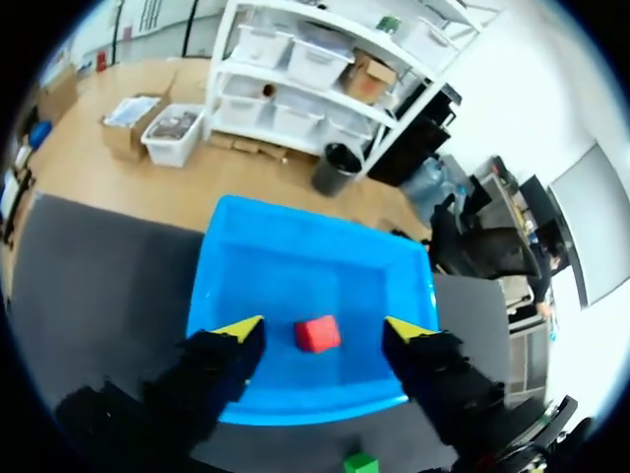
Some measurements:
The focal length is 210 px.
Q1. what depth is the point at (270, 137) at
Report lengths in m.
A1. 1.135 m

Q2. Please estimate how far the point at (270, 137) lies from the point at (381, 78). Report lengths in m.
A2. 0.736 m

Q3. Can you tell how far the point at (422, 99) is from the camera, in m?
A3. 0.846 m

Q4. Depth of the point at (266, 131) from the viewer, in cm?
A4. 111.6 cm

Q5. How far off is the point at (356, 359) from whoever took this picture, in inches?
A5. 8.3 in

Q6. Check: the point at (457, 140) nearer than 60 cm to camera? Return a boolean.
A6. false

